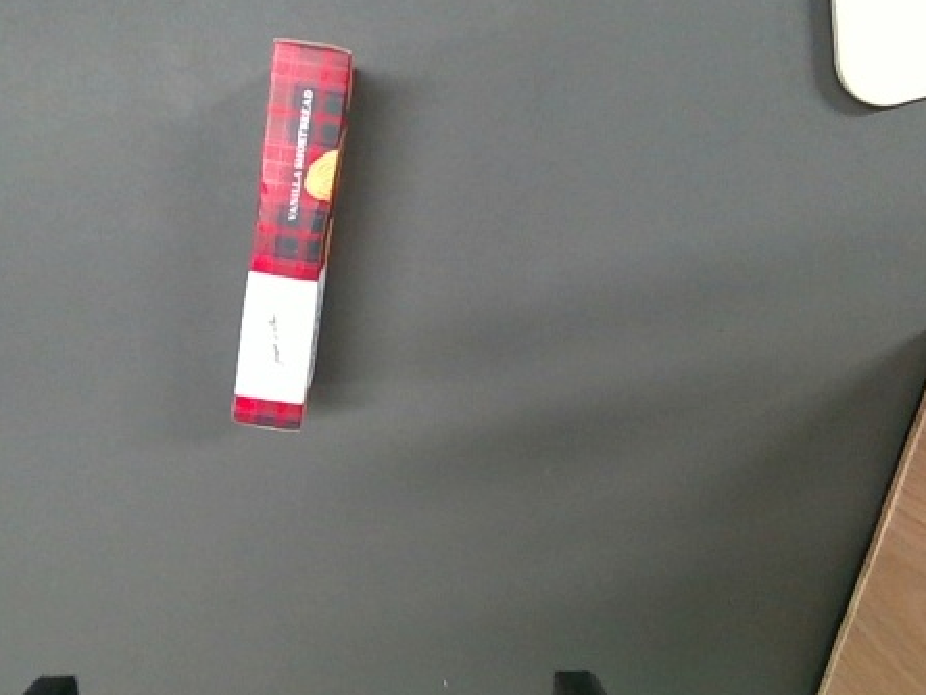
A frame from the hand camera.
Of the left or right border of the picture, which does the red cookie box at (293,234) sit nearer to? left
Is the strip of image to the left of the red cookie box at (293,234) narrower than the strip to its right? yes
